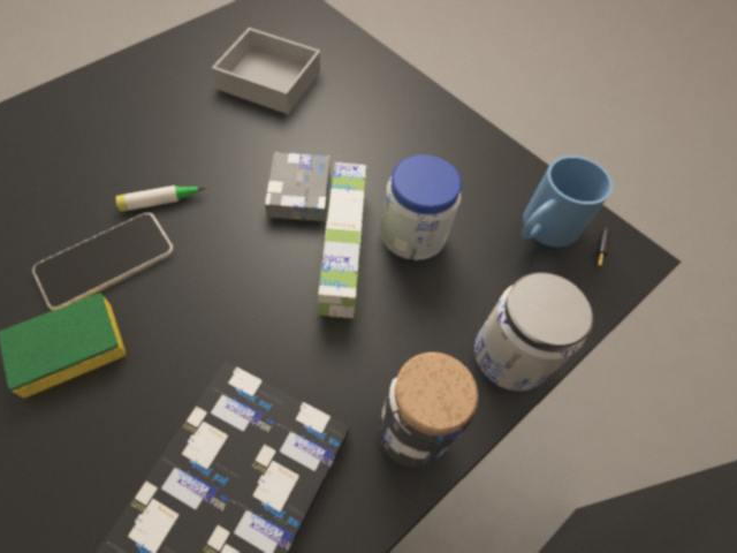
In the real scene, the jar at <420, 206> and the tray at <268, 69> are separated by 15.5 in, point to point.
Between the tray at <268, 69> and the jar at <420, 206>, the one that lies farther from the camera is the tray.
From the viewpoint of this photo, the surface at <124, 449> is 18.9 in away.
